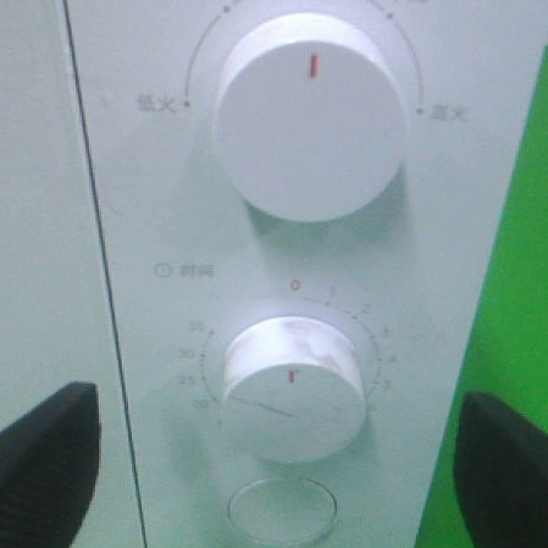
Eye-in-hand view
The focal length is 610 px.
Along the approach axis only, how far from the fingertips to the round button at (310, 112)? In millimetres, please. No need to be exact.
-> 14 millimetres
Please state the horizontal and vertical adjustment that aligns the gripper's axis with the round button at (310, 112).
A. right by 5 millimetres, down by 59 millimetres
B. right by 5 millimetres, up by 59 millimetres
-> B
